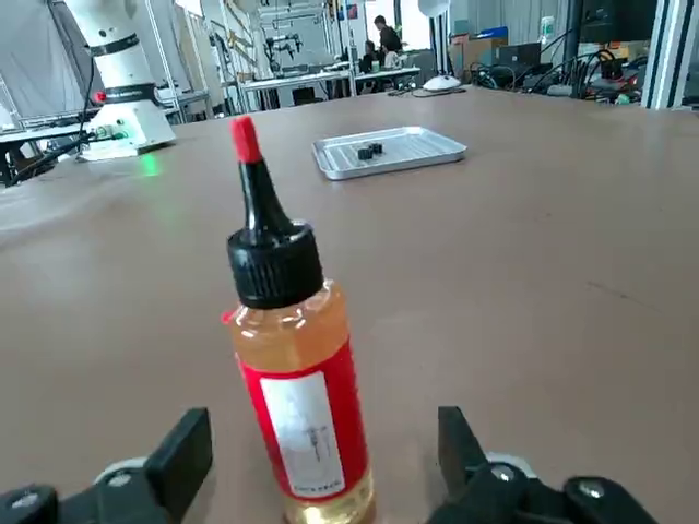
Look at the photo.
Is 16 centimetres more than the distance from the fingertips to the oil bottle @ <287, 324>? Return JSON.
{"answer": true}

